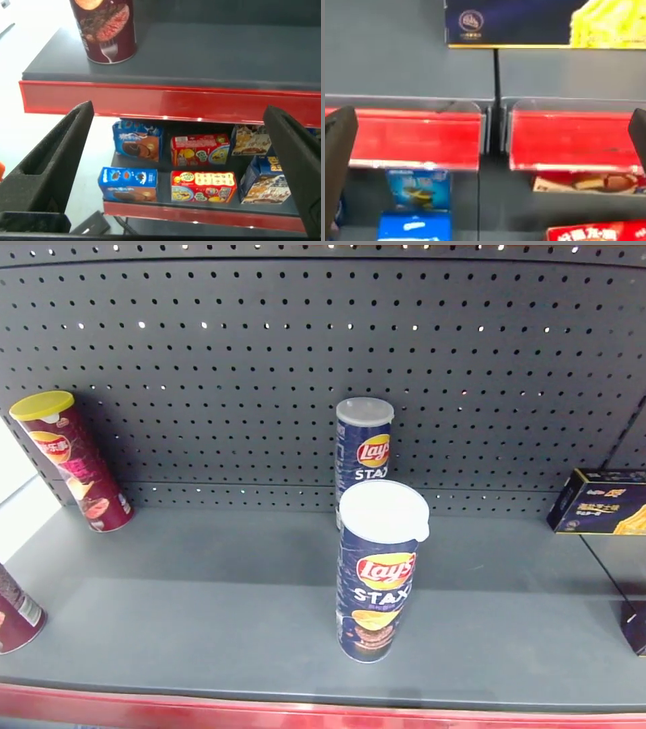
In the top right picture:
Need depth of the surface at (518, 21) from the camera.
250 mm.

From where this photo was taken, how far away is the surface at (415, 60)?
253 mm.

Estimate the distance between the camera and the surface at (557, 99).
233 mm.

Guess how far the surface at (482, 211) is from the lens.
615 mm.

